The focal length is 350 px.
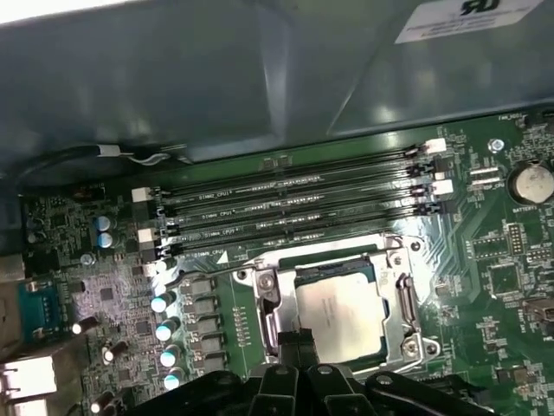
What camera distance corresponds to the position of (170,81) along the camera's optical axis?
0.091 metres

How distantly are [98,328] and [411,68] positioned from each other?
19.3 cm

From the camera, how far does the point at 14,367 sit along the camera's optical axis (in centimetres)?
15.6

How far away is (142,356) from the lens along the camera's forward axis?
18.6cm

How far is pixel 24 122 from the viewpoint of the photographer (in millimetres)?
101

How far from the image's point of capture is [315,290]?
0.176m

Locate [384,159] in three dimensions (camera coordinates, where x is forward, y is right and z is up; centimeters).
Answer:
(18.2, 5.8, 2.7)

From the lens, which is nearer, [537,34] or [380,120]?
[537,34]

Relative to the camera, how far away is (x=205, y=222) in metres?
0.184

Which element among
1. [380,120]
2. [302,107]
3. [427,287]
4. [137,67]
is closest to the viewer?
[137,67]

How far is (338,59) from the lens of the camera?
0.294 feet

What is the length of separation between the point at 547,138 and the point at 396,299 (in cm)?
12.0

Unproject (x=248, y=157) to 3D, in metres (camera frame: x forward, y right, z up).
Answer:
(0.185, -0.014, 0.029)

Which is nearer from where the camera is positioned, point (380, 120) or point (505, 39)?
point (505, 39)

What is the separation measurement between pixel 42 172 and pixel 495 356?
243 millimetres

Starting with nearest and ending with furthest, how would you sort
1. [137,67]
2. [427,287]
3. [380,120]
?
[137,67]
[380,120]
[427,287]

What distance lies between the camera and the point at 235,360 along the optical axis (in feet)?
0.607

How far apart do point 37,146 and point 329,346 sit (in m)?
0.156

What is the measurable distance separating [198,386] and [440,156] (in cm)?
14.7

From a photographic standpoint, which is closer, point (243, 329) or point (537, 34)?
point (537, 34)

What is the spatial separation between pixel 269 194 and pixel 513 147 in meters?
0.135

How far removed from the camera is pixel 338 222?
0.183 metres

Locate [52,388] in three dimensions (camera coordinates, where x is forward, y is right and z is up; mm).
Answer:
(157, -103, -82)
